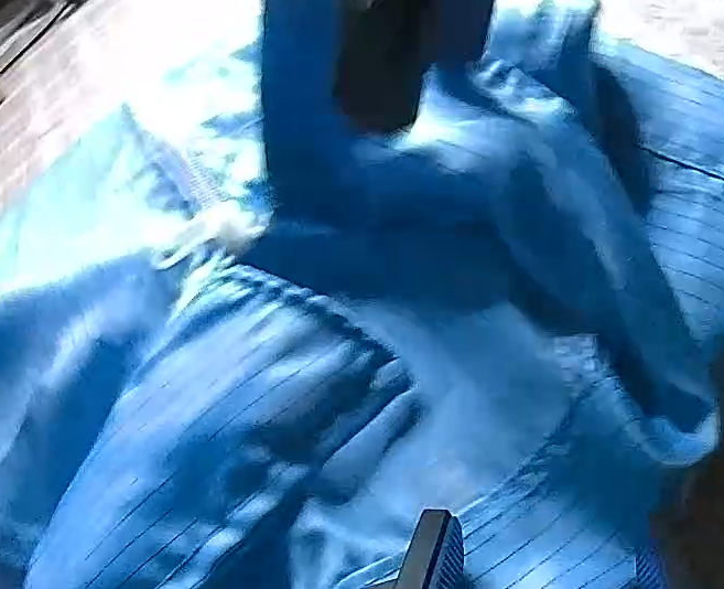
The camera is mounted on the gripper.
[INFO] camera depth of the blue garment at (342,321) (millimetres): 157
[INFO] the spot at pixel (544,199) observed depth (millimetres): 147
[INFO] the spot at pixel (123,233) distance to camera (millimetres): 210
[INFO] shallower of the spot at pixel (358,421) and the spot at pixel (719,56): spot at pixel (358,421)
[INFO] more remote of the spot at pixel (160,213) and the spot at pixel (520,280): spot at pixel (160,213)
